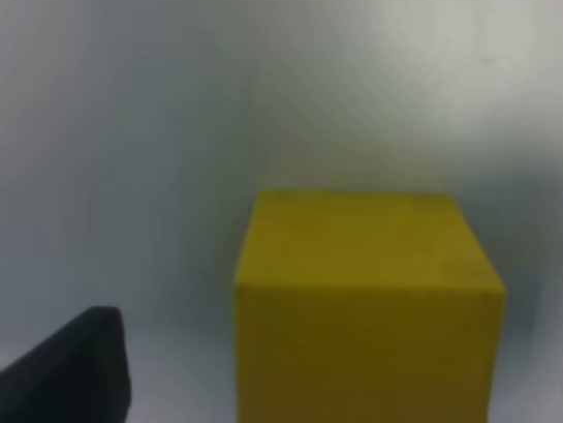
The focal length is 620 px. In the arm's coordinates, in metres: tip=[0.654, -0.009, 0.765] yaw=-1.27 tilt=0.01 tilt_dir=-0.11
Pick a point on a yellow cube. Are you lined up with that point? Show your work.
Yellow cube: at (367, 304)
Going straight down, the gripper lands at: (353, 331)
Gap right in the image ≈ 0.001 m
Gap up in the image ≈ 0.021 m
Image right, in the arm's axes = (cos(yaw), sin(yaw)) = (cos(-1.27), sin(-1.27)) = (0.296, -0.955)
Image up, in the arm's axes = (-sin(yaw), cos(yaw)) = (0.955, 0.296)
Move = gap right × image right + gap up × image up = 0.001 × (0.296, -0.955) + 0.021 × (0.955, 0.296) = (0.020, 0.005) m
New position = tip + move = (0.654, -0.009) + (0.020, 0.005) = (0.674, -0.004) m
Distance to move = √(0.020² + 0.005²) = 0.021 m
Lined up (within 0.02 m)? 0.021 ≥ 0.02, so no
